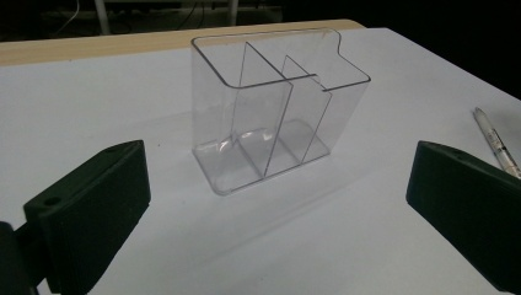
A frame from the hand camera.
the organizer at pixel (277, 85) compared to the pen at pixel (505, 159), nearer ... organizer
